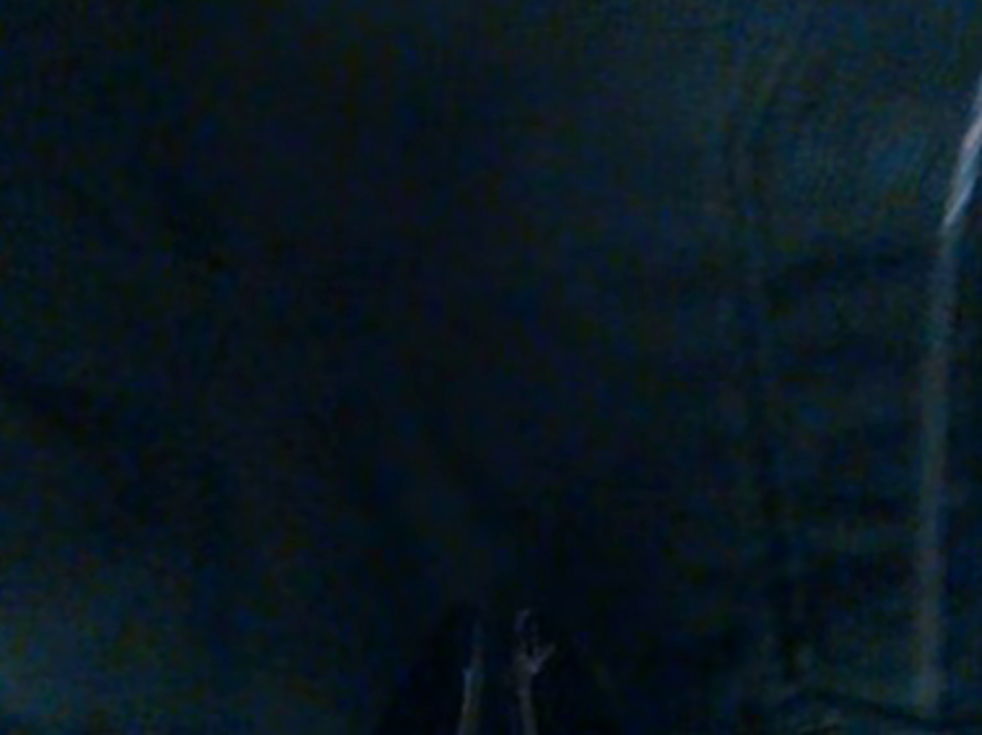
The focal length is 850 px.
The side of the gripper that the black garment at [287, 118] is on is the left.
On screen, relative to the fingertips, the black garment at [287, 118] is higher.
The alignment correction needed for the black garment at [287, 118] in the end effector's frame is 1.9 in to the left and 1.5 in up.
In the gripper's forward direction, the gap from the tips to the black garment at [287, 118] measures 4.6 in.
